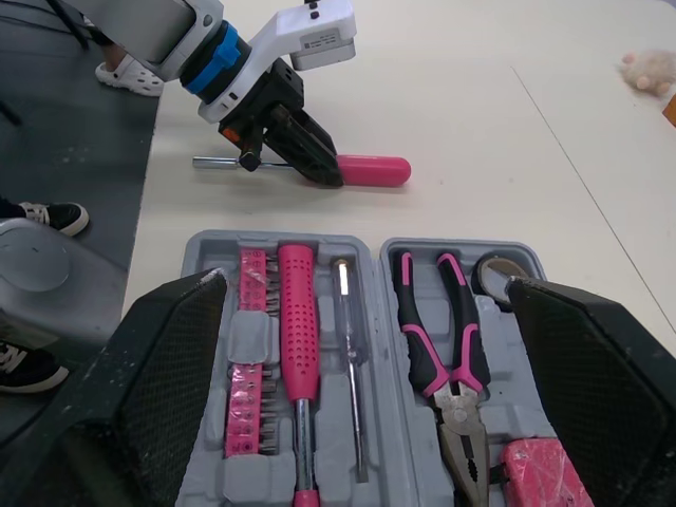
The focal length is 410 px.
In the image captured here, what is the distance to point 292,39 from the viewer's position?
25.4 cm

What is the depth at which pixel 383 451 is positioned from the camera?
0.21 meters

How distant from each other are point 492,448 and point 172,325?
217mm

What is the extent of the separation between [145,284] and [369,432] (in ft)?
0.55

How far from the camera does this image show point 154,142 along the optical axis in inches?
13.61

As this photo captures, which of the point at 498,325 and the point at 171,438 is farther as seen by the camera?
the point at 498,325

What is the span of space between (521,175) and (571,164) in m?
0.07

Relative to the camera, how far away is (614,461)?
65 millimetres

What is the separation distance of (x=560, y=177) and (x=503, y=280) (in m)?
0.16

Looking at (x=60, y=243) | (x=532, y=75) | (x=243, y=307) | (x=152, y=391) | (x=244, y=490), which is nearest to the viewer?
(x=152, y=391)

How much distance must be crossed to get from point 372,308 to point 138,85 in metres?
1.47

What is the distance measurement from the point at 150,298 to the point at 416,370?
7.68 inches

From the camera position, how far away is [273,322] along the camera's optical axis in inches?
9.75

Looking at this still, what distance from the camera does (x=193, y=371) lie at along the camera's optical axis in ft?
0.26

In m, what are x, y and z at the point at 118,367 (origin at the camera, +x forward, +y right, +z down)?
(0.059, -0.032, 0.016)

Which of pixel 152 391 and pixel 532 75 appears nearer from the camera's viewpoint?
pixel 152 391

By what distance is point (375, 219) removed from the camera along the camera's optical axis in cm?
31.9

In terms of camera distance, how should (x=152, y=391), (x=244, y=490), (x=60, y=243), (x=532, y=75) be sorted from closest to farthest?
(x=152, y=391)
(x=244, y=490)
(x=60, y=243)
(x=532, y=75)

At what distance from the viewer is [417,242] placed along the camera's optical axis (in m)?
0.29

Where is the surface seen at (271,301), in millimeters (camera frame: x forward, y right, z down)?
(257, -42, 28)

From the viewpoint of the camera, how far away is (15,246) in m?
0.31

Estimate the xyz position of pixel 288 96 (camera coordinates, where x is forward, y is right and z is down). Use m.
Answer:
(0.284, -0.034, -0.111)
